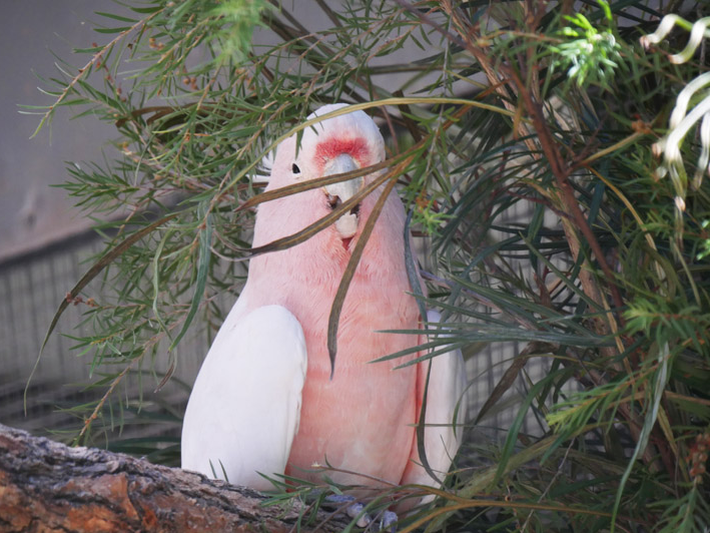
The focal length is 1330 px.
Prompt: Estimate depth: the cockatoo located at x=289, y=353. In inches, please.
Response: The cockatoo located at x=289, y=353 sits about 32.3 inches away.

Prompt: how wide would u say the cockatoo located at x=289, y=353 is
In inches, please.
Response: I'd say 6.1 inches.

